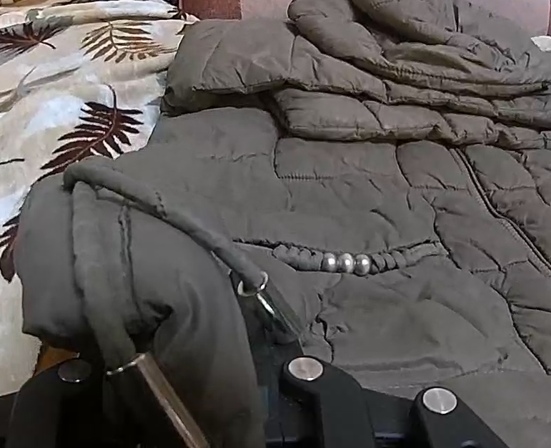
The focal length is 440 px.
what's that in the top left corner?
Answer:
cream fabric with a brown leaf print
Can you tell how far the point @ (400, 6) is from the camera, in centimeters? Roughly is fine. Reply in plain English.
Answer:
38 cm or so.
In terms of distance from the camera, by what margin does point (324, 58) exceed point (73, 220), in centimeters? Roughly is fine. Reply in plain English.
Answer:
By about 26 cm.
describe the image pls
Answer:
A grey quilted garment, partly folded, lies on leaf-print fabric with a black gripper at the bottom edge of the frame.
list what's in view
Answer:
A grey quilted garment with beads and cords, a leaf-patterned cloth, and black gripper parts with metal screws.
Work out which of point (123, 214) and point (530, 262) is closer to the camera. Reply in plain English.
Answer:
Looks like point (123, 214).
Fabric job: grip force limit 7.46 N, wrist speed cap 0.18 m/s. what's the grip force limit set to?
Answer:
7.46 N
